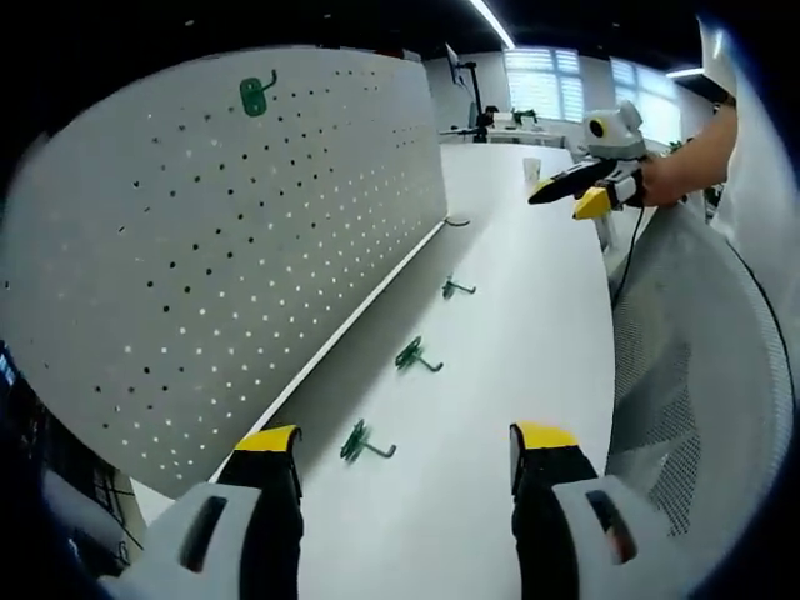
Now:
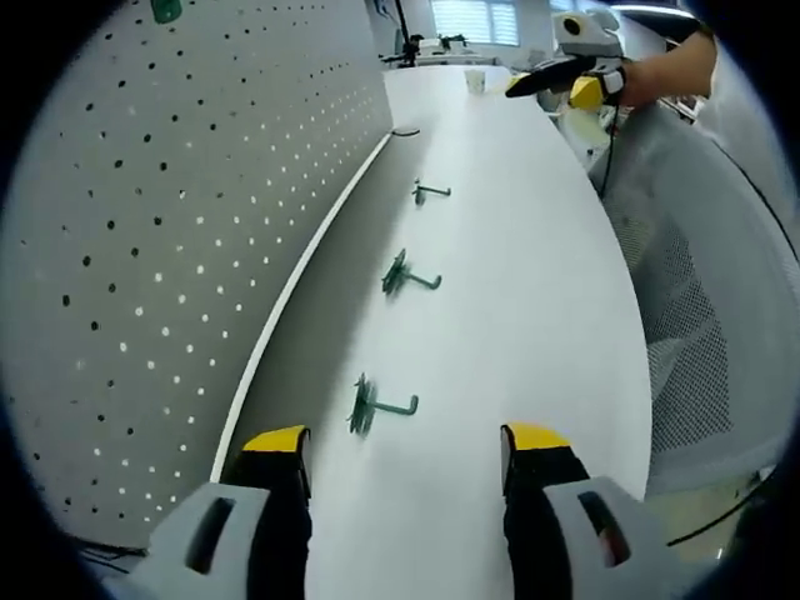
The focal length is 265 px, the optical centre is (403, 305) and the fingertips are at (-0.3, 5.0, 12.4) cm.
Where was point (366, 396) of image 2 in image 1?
[360, 437]
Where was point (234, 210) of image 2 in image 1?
[288, 262]
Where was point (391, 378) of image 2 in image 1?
[385, 430]
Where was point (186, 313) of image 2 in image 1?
[236, 326]
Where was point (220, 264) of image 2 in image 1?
[270, 300]
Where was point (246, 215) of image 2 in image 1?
[297, 271]
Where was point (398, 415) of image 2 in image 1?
[378, 456]
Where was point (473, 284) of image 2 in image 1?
[472, 374]
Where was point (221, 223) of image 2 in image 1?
[277, 269]
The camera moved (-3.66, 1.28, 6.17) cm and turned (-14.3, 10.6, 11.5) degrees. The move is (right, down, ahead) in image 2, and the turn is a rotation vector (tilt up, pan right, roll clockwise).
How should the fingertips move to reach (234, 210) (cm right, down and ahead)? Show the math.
Match in image 1: (288, 262)
Lens distortion: too large to triangulate
Depth by eye ≈ 17.0 cm
Right of the camera ≈ -13.5 cm
Down from the camera ≈ -7.5 cm
Offset = (right, down, depth) − fingertips = (-13.5, -7.5, 17.0) − (-0.3, 5.0, 12.4) = (-13.2, -12.5, 4.6) cm
Between the fingers? no
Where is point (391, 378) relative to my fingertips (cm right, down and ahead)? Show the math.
Match in image 1: (385, 430)
Lens distortion: small
With the camera's turn undone = (385, 430) rotated by (14.3, -10.6, -11.5) degrees = (356, 364)
Shift in x = 356 − 391 = -35 px
Pixels from centre = 356 − 403 = -47 px
Depth = (focal length × move right − pixels from centre × move ahead) / shift = (265 × (-3.66) − (-47) × 6.17) / (-35) = (-969.9 − (-289.99)) / (-35) = -679.91 / (-35) = 19.4 cm
Right of the camera ≈ -0.9 cm
Down from the camera ≈ 5.5 cm
Offset = (right, down, depth) − fingertips = (-0.9, 5.5, 19.4) − (-0.3, 5.0, 12.4) = (-0.6, 0.5, 7.0) cm
Between the fingers? no
